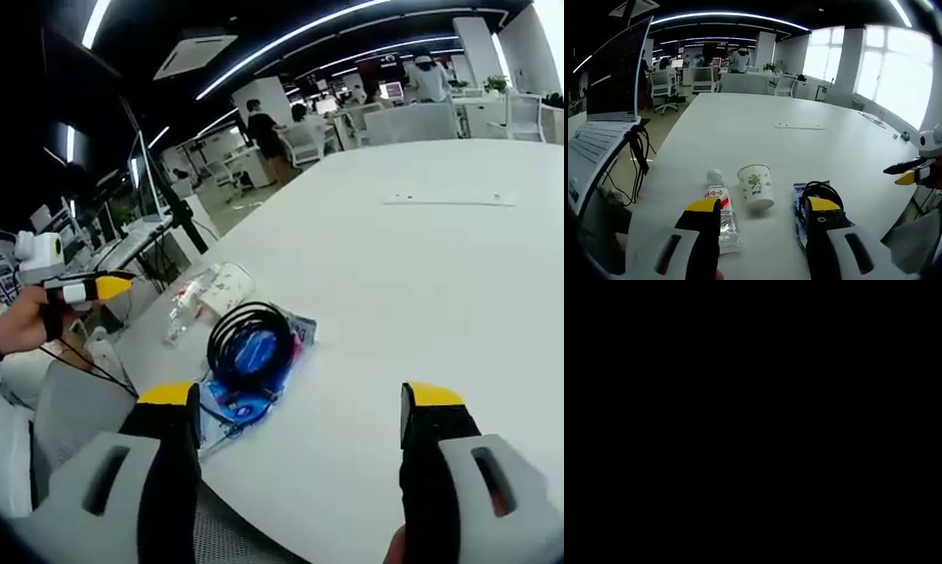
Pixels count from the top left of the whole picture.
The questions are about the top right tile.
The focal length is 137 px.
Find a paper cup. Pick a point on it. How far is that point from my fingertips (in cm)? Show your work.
Where the fingertips would meet: at (760, 193), depth ≈ 12.4 cm
Paper cup: at (756, 186), depth ≈ 23.9 cm
Forward = object depth - fingertip depth = 23.9 - 12.4 = 11.5 cm
Right of the fingertips ≈ -1.0 cm
Down from the fingertips ≈ 3.4 cm
Distance = √(forward² + right² + down²) = √(11.5² + (-1.0)² + 3.4²) = 12.0 cm
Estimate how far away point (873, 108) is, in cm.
200.3
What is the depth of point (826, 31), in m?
2.854
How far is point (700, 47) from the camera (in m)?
4.220
